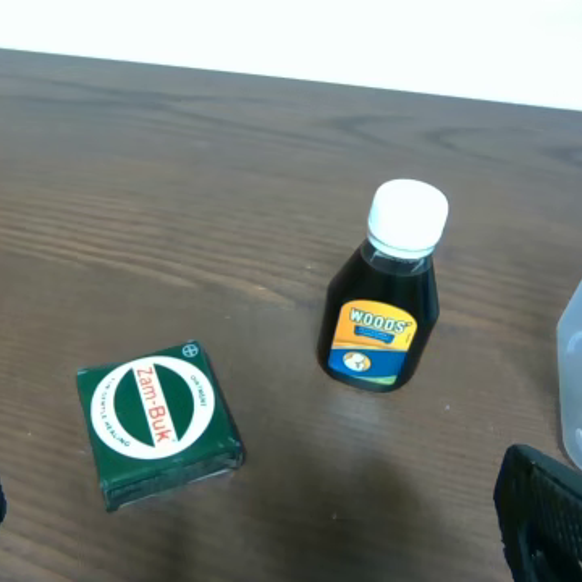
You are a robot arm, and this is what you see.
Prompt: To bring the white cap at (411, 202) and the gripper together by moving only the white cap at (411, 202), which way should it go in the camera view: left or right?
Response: Left

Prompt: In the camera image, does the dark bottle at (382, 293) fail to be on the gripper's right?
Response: No

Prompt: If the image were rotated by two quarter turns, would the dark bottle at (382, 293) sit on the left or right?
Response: Left

